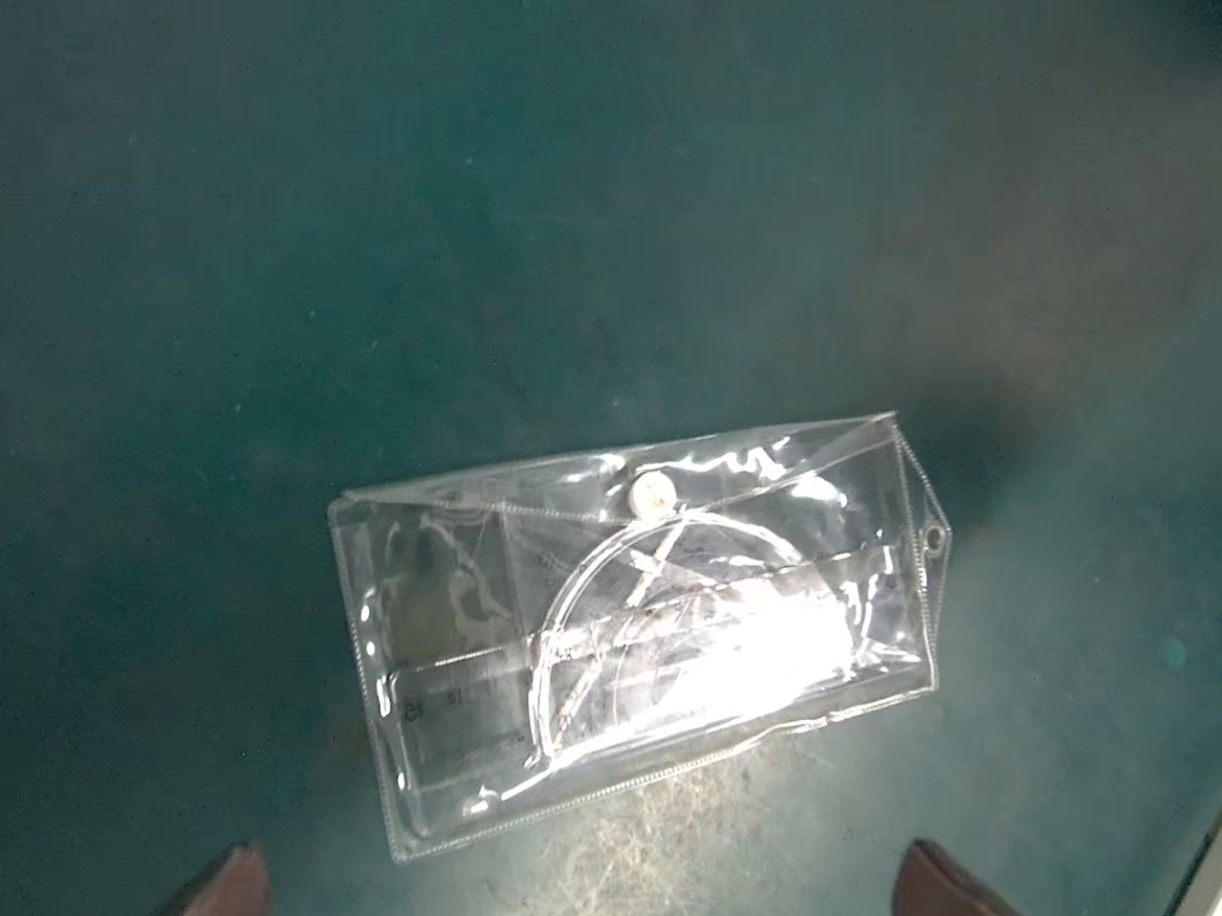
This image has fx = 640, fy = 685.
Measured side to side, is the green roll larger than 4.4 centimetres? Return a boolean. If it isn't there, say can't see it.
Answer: can't see it
how wide the protractor is? Reply in plain English. If it isn't there, say can't see it.
Answer: The real-world width of the protractor is close to 5.9 centimetres.
